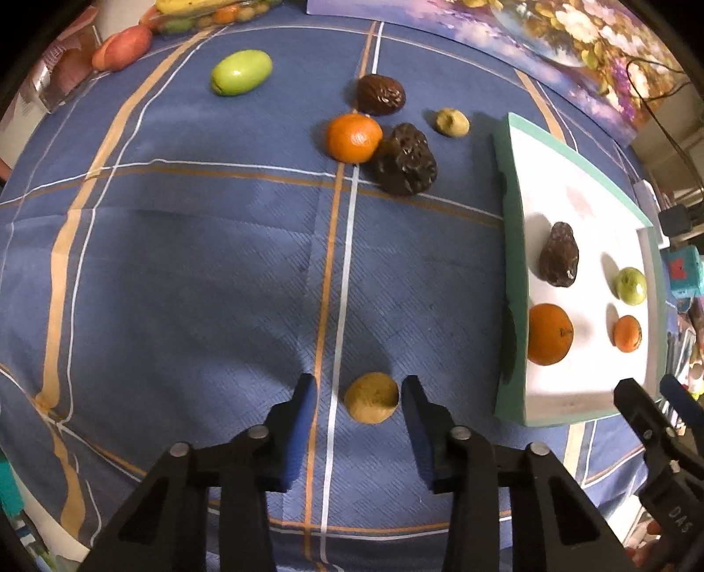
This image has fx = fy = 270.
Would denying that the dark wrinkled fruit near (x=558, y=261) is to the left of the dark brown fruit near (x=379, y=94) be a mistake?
no
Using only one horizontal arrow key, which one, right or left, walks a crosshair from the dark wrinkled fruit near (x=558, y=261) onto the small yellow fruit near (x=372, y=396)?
left
